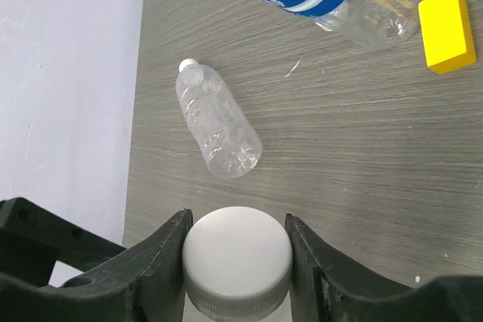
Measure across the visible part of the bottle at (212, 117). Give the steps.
Actual size: about 6.4 cm
Endpoints: (189, 129), (238, 105)
Apparent size = sqrt((238 - 189)^2 + (129 - 105)^2) = 55 px
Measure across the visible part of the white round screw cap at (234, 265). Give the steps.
Actual size: about 3.7 cm
Endpoints: (183, 265), (290, 265)
Apparent size = 290 - 183 = 107 px
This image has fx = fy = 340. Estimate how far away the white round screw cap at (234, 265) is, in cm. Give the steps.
Distance from the camera = focal length * actual size / apparent size = 340 * 3.7 / 107 = 11.8 cm
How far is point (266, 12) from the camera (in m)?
0.399
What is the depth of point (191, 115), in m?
0.396
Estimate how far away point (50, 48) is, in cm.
63.1
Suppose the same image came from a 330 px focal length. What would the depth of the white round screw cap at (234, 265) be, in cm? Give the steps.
Distance from the camera = focal length * actual size / apparent size = 330 * 3.7 / 107 = 11.4 cm
